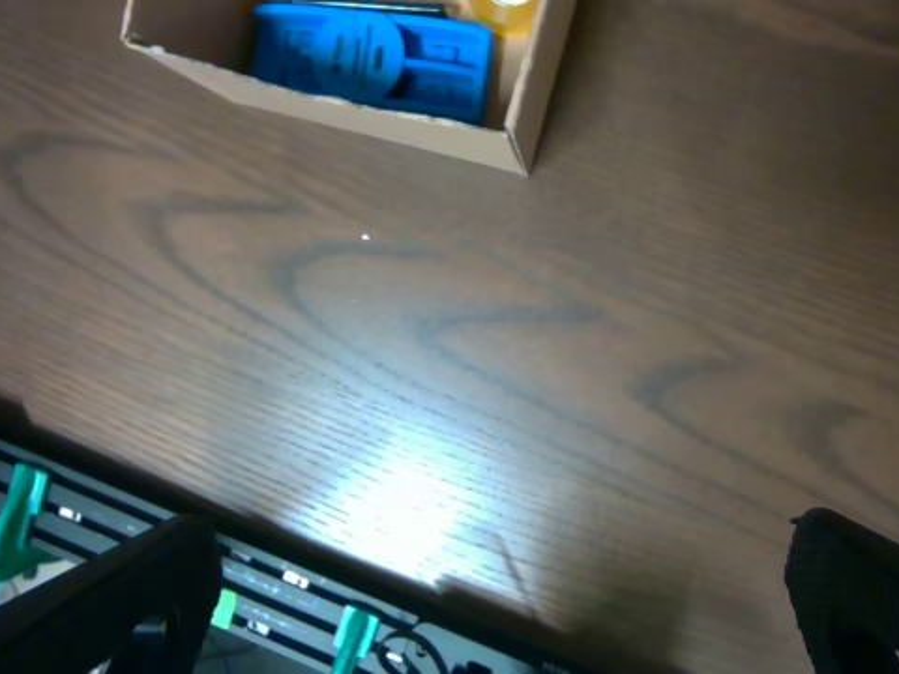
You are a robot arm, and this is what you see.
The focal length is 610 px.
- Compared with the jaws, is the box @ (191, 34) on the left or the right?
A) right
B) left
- B) left
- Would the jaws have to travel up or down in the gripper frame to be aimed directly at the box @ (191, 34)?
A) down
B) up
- B) up
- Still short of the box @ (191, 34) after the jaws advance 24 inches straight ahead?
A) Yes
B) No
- B) No
